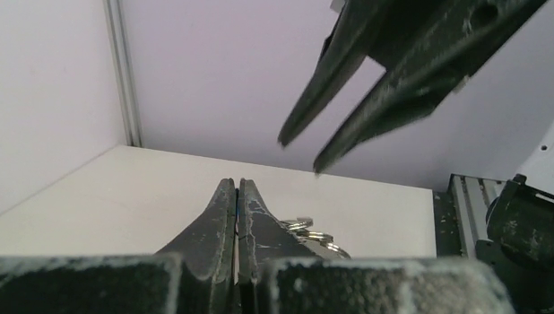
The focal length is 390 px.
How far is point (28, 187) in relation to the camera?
687 mm

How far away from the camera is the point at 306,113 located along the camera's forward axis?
0.521 ft

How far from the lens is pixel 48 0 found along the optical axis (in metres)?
0.667

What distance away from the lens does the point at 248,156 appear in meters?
0.882

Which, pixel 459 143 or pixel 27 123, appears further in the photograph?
pixel 459 143

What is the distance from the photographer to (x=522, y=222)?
0.416 meters

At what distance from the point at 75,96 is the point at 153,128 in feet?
0.686

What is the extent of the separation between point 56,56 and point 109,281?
2.678 ft

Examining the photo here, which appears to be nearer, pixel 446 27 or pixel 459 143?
pixel 446 27

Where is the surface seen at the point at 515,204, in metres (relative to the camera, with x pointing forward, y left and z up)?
(0.424, -0.246, -0.049)

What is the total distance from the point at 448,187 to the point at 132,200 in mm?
593

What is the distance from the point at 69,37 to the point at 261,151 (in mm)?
460

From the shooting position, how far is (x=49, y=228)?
60.5 centimetres

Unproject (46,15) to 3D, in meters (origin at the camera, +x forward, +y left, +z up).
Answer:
(0.667, 0.426, 0.260)

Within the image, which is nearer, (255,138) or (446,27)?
(446,27)

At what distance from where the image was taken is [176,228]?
0.609m

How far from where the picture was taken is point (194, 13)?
2.575 ft

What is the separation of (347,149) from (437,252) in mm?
478

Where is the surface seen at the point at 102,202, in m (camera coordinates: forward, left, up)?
(0.678, 0.317, -0.082)

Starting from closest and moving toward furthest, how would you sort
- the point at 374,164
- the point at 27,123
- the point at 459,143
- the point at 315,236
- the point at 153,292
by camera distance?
the point at 153,292
the point at 315,236
the point at 27,123
the point at 459,143
the point at 374,164

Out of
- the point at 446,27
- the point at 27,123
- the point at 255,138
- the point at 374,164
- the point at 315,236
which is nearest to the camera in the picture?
the point at 446,27

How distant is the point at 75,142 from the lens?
78.4cm
